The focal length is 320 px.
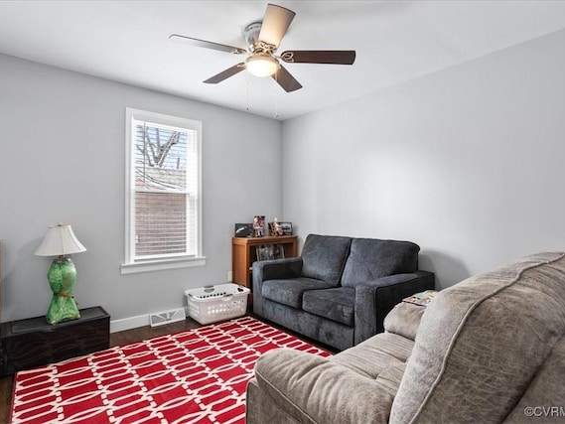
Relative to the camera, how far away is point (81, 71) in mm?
3042

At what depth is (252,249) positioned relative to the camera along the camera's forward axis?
13.8 feet

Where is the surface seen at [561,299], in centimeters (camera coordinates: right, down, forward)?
(74, 23, 89)

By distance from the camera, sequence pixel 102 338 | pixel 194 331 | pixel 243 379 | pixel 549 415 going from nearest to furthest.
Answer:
pixel 549 415
pixel 243 379
pixel 102 338
pixel 194 331

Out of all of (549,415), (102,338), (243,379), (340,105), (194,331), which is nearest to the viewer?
(549,415)

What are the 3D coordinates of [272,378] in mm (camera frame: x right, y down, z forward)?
(-39, 618, 1191)

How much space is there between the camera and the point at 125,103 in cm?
335

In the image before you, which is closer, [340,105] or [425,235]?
[425,235]

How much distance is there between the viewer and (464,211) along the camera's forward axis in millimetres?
2984

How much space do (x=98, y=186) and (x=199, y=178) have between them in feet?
3.64

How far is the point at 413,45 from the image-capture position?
2660mm

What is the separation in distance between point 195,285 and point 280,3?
9.99 feet

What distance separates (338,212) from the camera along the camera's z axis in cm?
408

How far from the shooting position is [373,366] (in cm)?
163

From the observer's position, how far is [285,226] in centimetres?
456

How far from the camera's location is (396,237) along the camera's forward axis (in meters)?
3.50

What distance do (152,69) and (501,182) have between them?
3257 millimetres

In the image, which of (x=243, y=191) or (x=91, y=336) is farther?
(x=243, y=191)

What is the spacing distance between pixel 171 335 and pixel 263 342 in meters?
0.95

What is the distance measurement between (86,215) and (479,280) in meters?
3.32

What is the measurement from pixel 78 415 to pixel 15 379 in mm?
821

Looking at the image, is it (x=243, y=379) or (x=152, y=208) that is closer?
(x=243, y=379)

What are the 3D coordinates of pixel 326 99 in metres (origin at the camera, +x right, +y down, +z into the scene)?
(0.52, -1.36, 3.93)
